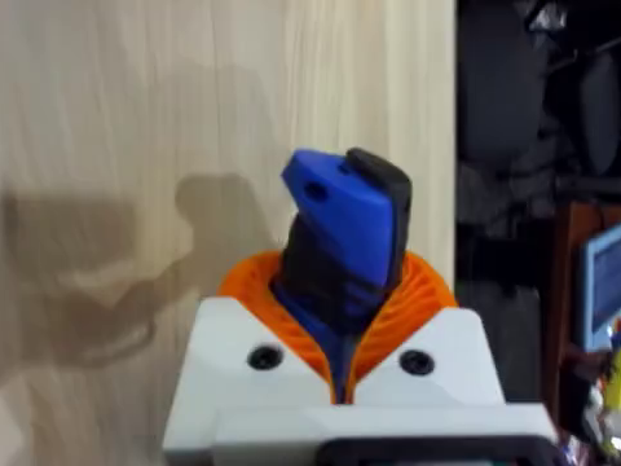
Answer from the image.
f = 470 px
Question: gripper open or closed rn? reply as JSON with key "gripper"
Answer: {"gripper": "closed"}

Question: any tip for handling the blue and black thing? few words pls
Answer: Keep a firm grip, don't drop it

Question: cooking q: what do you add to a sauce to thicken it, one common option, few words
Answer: A cornstarch slurry

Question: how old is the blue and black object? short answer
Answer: Can't tell from a photo

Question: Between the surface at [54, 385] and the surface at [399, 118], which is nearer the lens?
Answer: The surface at [54, 385], I think.

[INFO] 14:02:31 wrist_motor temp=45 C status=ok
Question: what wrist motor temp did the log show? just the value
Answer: 45 C

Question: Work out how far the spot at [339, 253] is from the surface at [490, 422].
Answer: 7.2 centimeters

